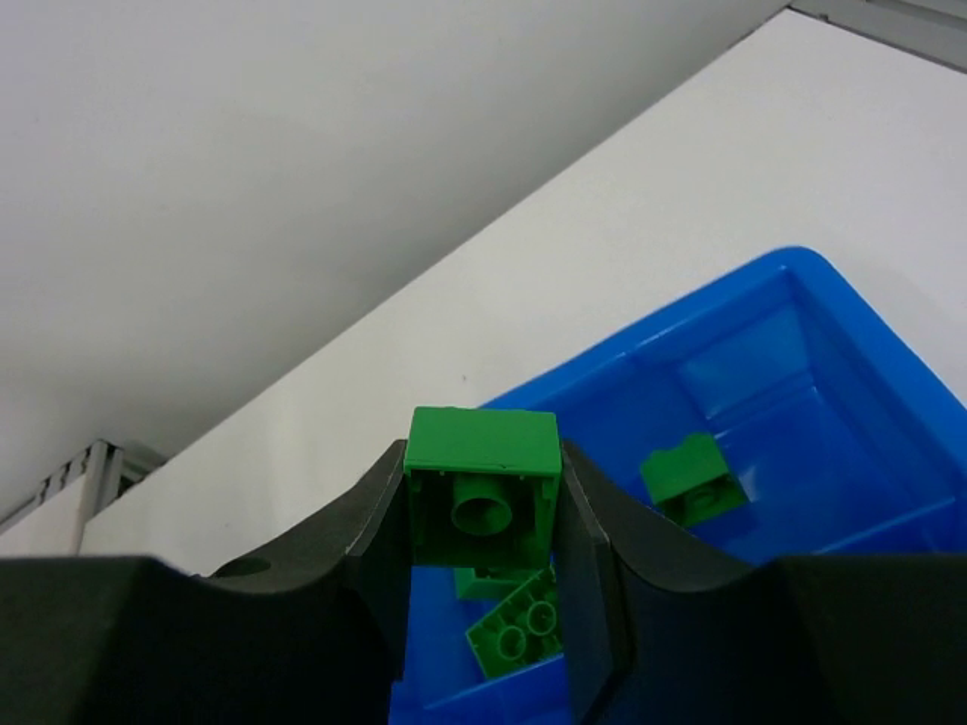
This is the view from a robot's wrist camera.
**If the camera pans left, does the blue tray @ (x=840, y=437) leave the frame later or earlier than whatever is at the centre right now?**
earlier

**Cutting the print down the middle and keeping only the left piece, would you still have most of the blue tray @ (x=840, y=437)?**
no

